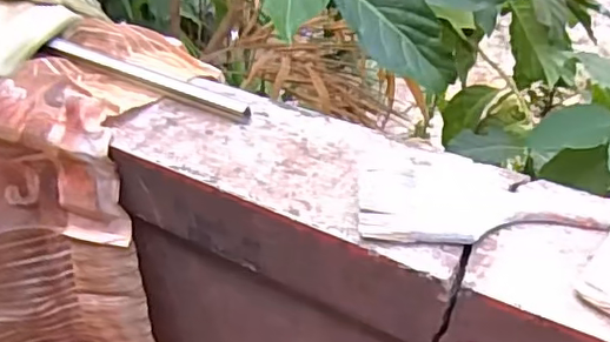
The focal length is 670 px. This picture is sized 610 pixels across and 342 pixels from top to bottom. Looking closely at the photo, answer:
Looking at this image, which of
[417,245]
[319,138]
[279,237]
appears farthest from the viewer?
[319,138]

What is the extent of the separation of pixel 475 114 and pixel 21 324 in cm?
120.2

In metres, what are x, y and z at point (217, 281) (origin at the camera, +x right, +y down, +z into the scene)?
(-0.083, 0.105, 0.626)

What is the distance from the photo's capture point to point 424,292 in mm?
461

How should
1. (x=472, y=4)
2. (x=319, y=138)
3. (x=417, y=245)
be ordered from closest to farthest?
(x=417, y=245) → (x=319, y=138) → (x=472, y=4)

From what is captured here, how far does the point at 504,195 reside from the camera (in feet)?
1.641

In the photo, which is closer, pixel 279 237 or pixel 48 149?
pixel 279 237

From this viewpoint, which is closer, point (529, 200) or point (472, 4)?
point (529, 200)

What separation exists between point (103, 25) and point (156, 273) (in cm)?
27.4

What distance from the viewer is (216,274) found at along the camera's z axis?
0.620 metres

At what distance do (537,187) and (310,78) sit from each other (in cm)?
58.0

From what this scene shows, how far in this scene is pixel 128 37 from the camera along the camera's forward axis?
0.715 meters

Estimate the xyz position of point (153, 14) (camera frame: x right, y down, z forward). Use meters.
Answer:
(-0.502, -0.519, 2.208)

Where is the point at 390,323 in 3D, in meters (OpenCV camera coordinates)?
(0.064, 0.115, 0.497)

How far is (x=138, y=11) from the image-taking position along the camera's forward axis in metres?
2.135

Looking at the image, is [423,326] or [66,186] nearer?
[423,326]

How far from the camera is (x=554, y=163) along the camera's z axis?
3.556 ft

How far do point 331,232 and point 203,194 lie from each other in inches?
4.81

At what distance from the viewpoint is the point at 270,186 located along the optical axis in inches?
21.09

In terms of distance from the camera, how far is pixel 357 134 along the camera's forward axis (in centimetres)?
59.0

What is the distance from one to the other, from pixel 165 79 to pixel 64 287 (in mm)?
238

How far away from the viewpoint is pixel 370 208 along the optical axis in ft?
1.596

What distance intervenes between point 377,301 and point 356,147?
5.74 inches
